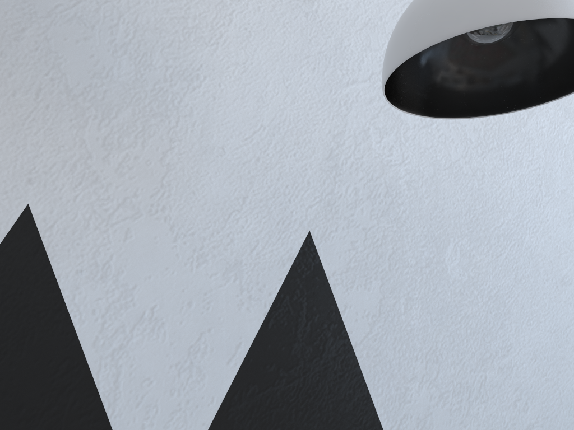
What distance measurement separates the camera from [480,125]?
0.74m

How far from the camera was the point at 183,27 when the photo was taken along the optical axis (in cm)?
61

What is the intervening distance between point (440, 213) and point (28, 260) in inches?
20.4

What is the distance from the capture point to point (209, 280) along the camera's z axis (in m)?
0.58

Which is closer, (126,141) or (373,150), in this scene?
(126,141)

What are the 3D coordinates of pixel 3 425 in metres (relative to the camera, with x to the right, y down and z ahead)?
(-0.28, 0.20, 0.49)

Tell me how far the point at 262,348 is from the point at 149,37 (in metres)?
0.39

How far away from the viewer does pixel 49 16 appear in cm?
56

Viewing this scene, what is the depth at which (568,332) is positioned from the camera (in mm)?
741

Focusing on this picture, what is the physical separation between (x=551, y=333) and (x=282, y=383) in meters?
0.42

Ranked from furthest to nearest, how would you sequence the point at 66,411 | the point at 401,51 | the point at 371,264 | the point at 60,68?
1. the point at 371,264
2. the point at 60,68
3. the point at 66,411
4. the point at 401,51

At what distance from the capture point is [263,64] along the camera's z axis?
0.64 meters

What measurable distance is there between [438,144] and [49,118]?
0.51 meters

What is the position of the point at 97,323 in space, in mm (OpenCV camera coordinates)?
(-202, 112, 530)

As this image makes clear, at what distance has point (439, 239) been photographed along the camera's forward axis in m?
0.69

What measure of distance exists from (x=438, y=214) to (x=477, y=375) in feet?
0.74

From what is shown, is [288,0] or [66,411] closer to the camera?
[66,411]

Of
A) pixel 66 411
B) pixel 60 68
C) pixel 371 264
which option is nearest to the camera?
pixel 66 411

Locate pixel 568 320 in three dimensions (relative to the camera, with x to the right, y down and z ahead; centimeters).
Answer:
(42, 15, 74)

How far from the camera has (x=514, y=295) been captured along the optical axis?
0.72 m

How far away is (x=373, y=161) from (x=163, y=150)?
277 mm

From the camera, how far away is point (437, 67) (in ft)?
1.77

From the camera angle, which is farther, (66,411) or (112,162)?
(112,162)
